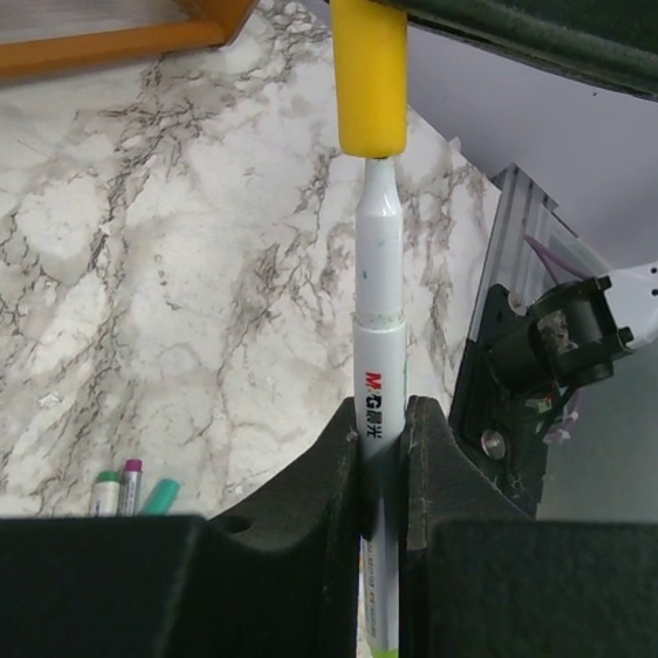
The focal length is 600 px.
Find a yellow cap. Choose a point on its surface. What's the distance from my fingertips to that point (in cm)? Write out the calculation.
Where the fingertips would meet: at (389, 410), depth ≈ 14.9 cm
Yellow cap: at (370, 26), depth ≈ 8.5 cm
Ahead = object depth − fingertip depth = 8.5 − 14.9 = -6.4 cm
Right of the fingertips ≈ 0.0 cm
Down from the fingertips ≈ -6.3 cm
Total distance = √(ahead² + right² + down²) = √((-6.4)² + 0.0² + (-6.3)²) = 9.0 cm
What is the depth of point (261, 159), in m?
0.505
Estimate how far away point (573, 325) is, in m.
0.503
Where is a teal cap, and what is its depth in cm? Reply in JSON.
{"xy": [163, 492], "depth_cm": 34.9}
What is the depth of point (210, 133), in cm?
48.1
